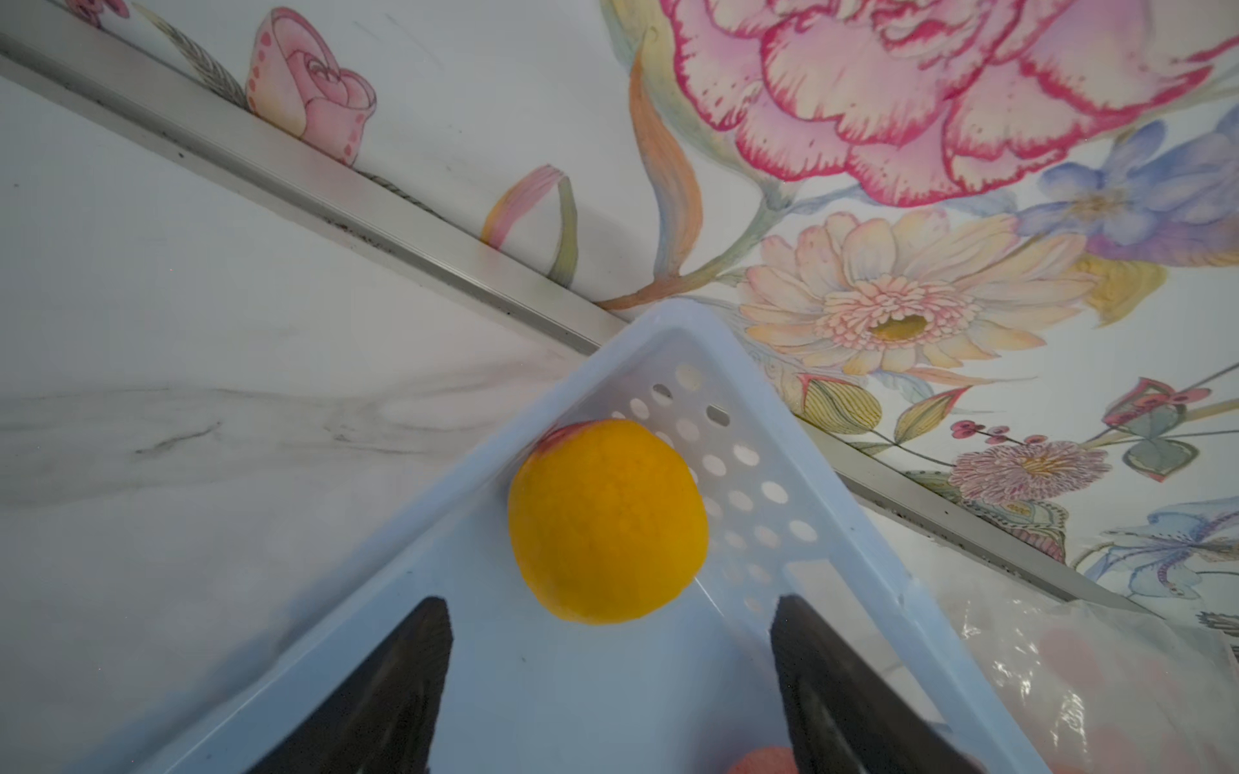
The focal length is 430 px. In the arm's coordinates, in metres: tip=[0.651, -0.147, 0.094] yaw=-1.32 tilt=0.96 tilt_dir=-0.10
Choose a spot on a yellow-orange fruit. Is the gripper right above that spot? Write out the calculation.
Yellow-orange fruit: at (607, 518)
Spot straight below the gripper: (524, 605)
Error right in the image ≈ 0.006 m
Error up in the image ≈ 0.022 m
Image right, in the arm's axes = (cos(yaw), sin(yaw)) = (cos(-1.32), sin(-1.32)) = (0.248, -0.969)
Image up, in the arm's axes = (-sin(yaw), cos(yaw)) = (0.969, 0.248)
Move = error right * image right + error up * image up = 0.006 * (0.248, -0.969) + 0.022 * (0.969, 0.248) = (0.023, 0.000) m
New position = tip + move = (0.651, -0.147) + (0.023, 0.000) = (0.674, -0.147) m
Length of the move = sqrt(0.023^2 + 0.000^2) = 0.023 m
Lined up (within 0.02 m)? 0.023 >= 0.02, so no
